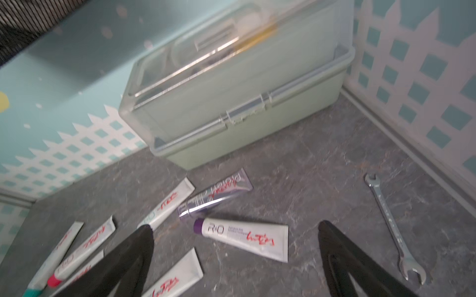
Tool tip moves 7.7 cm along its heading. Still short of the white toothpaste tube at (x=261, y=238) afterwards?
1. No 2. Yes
2.

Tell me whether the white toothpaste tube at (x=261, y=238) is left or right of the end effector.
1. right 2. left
1.

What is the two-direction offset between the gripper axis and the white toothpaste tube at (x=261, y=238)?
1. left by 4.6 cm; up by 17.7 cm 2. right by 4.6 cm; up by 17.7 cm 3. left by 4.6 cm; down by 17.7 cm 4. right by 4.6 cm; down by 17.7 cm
4.

